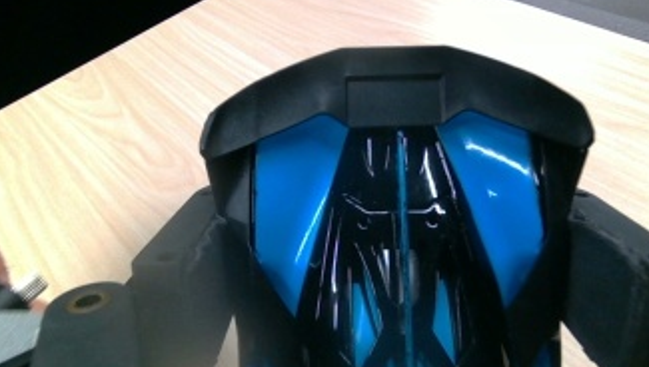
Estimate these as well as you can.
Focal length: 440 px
> Distance of the point at (392, 350) from the lens?
Looks like 7.7 cm.
> what's the real distance the point at (146, 0) to the point at (550, 50)
Close to 62.9 cm.
> Between the point at (550, 50) and the point at (100, 24), which is nearer the lens?
Pretty sure it's the point at (550, 50).
> Given the point at (86, 100) and the point at (90, 234), return the one closer to the camera.
Should be the point at (90, 234).
> Find the distance between the point at (72, 238) and the camera.
I'd estimate 31.9 cm.
> How far from the camera would you say the point at (146, 0) is?
I'd estimate 72.0 cm.
